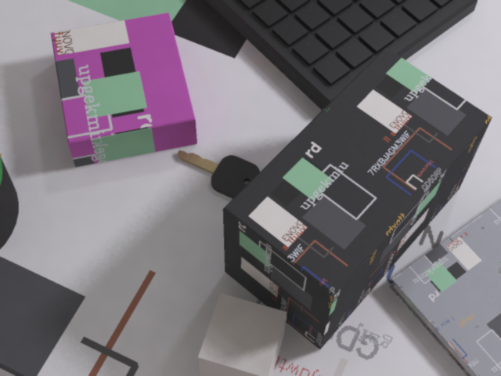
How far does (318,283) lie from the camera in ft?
1.273

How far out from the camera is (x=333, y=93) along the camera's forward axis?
1.686 ft

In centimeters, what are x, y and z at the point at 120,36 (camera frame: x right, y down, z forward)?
(-7.8, -9.1, 51.6)

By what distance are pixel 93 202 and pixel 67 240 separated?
2.7 cm

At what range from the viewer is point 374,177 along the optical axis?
41.5cm

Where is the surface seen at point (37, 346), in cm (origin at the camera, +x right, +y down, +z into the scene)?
(-11.1, 8.3, 44.9)

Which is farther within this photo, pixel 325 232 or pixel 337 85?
pixel 337 85

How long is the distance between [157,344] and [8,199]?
11.3 cm

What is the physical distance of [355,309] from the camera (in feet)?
1.507

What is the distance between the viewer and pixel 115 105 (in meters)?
0.491

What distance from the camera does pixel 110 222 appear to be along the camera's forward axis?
1.592 ft

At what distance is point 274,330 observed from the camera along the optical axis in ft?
1.374

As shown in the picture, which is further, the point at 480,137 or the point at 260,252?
the point at 480,137

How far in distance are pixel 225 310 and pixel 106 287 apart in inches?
3.10

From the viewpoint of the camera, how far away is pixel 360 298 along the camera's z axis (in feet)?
1.485

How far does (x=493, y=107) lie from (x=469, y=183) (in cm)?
5.8

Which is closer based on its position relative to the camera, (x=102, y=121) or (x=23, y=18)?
(x=102, y=121)
